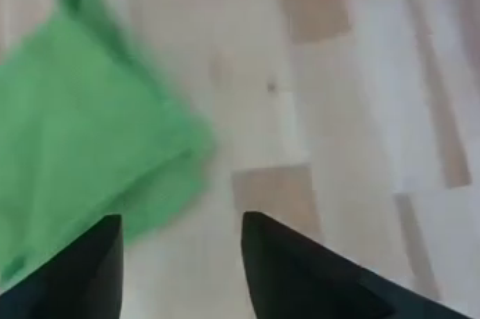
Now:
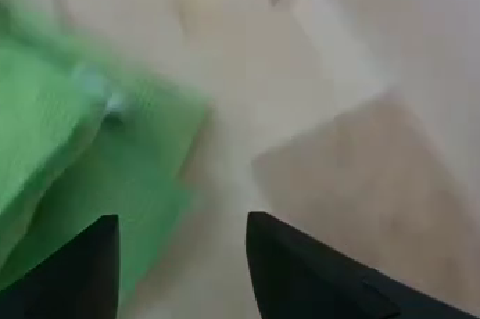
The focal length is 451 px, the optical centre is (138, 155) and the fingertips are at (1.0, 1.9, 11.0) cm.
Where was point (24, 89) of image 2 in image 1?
[130, 99]
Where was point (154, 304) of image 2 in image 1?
[158, 237]
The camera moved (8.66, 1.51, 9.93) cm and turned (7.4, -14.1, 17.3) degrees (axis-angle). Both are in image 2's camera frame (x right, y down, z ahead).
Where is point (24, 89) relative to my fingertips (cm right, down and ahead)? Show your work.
Match in image 1: (130, 99)
Lens distortion: small
Corrected for the turn = (130, 99) rotated by (-7.4, 14.1, -17.3) degrees = (233, 144)
Disparity in x = 233 - 24 = 209 px
Pixels from centre = 233 - 138 = 95 px
Depth = (focal length * move right - pixels from centre * move ahead) / disparity = (451 * 8.66 - 95 * 9.93) / 209 = (3905.66 - 943.35) / 209 = 2962.31 / 209 = 14.2 cm
Right of the camera = (x - centre x) * depth / focal length = (24 - 138) * 14.2 / 451 = -3.6 cm
Down from the camera = (y - centre y) * depth / focal length = (89 - 155) * 14.2 / 451 = -2.1 cm
Offset = (right, down, depth) - fingertips = (-3.6, -2.1, 14.2) - (1.0, 1.9, 11.0) = (-4.6, -4.0, 3.2) cm
Would the fingertips close on that exact spot? no
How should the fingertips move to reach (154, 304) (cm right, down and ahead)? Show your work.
Match in image 1: (158, 237)
Lens distortion: small
Corrected for the turn = (158, 237) rotated by (-7.4, 14.1, -17.3) degrees = (309, 276)
Disparity in x = 309 - 154 = 155 px
Pixels from centre = 309 - 138 = 171 px
Depth = (focal length * move right - pixels from centre * move ahead) / disparity = (451 * 8.66 - 171 * 9.93) / 155 = (3905.66 - 1698.03) / 155 = 2207.63 / 155 = 14.2 cm
Right of the camera = (x - centre x) * depth / focal length = (154 - 138) * 14.2 / 451 = 0.5 cm
Down from the camera = (y - centre y) * depth / focal length = (304 - 155) * 14.2 / 451 = 4.7 cm
Offset = (right, down, depth) - fingertips = (0.5, 4.7, 14.2) - (1.0, 1.9, 11.0) = (-0.5, 2.8, 3.2) cm
Would the fingertips close on that exact spot? no
